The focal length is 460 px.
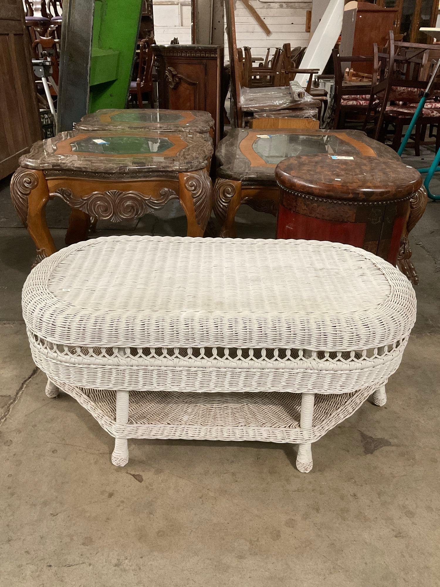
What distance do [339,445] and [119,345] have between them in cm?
76

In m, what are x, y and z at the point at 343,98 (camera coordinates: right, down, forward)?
(1.42, -2.25, 5.35)

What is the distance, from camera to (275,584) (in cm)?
103

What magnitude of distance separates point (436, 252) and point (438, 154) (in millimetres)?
1169

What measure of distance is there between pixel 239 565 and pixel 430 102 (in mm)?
4757

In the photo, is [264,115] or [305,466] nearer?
[305,466]

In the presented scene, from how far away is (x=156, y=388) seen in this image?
1.19 metres

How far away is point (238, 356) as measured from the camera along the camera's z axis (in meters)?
1.14

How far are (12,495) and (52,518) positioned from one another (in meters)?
0.14

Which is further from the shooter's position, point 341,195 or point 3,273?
point 3,273

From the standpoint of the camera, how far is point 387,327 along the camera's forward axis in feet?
3.72

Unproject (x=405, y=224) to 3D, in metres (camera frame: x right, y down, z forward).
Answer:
(0.75, -0.28, 1.89)

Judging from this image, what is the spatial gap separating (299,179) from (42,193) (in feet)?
3.52

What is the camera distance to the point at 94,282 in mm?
1254

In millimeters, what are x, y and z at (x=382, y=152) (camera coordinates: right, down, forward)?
(809, -704, 2312)

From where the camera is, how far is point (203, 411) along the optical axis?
1.32 meters

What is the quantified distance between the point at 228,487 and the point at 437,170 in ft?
11.9

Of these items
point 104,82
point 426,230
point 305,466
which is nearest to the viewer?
point 305,466

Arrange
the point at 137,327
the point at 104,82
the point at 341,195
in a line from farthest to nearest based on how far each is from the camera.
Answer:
1. the point at 104,82
2. the point at 341,195
3. the point at 137,327

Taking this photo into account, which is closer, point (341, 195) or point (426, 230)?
point (341, 195)

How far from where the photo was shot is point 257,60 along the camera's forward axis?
24.6 feet

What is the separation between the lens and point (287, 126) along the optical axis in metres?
3.37

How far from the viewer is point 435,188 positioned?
3.97 m
